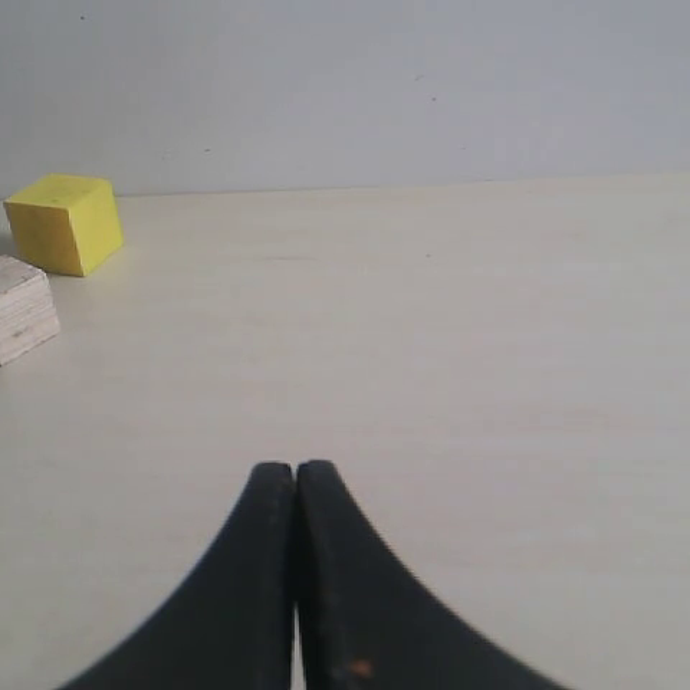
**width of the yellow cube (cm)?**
8.2 cm, roughly.

